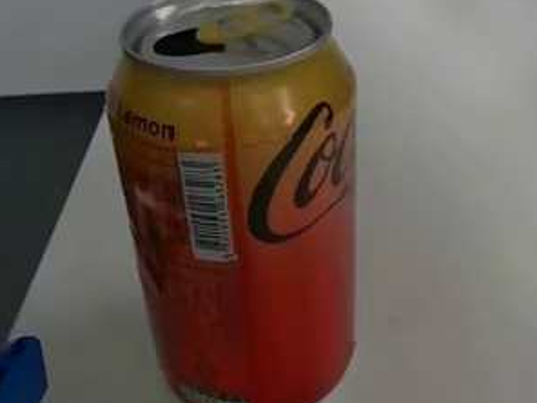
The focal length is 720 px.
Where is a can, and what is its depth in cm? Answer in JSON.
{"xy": [245, 227], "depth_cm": 17.3}
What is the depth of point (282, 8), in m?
0.19
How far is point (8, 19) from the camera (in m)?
1.80
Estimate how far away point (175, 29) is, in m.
0.18
